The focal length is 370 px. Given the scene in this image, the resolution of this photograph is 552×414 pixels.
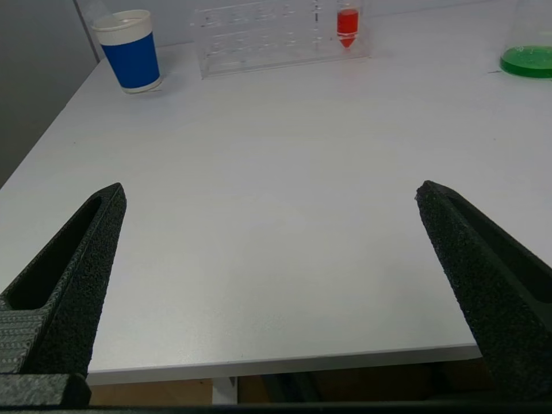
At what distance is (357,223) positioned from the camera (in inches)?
11.71

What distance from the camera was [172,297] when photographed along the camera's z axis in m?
0.261

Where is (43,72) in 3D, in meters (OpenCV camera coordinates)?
(-0.499, -0.289, 0.753)

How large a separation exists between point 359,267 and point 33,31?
792 mm

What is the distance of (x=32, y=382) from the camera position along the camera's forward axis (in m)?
0.058

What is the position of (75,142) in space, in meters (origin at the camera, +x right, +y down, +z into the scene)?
(-0.246, -0.079, 0.433)

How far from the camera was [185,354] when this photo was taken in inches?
9.01

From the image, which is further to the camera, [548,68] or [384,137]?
[548,68]

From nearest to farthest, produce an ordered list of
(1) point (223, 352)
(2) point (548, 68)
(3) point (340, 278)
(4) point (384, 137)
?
(1) point (223, 352) → (3) point (340, 278) → (4) point (384, 137) → (2) point (548, 68)

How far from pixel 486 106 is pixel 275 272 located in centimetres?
30.2

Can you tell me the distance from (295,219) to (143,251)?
0.416ft

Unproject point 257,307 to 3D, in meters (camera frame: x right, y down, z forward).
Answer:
(-0.013, 0.067, 0.249)

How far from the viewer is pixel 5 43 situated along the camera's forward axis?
0.705 meters

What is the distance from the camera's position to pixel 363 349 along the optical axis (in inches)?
8.75

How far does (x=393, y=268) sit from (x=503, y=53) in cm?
37.1

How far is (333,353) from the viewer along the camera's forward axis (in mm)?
222

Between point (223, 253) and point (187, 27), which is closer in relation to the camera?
point (223, 253)

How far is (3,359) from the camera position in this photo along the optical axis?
0.203 ft

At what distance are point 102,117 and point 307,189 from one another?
1.033 feet

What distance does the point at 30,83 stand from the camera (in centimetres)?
76.8

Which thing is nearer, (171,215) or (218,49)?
(171,215)

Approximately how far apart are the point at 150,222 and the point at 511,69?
1.459 ft

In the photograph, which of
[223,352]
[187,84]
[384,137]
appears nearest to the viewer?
[223,352]
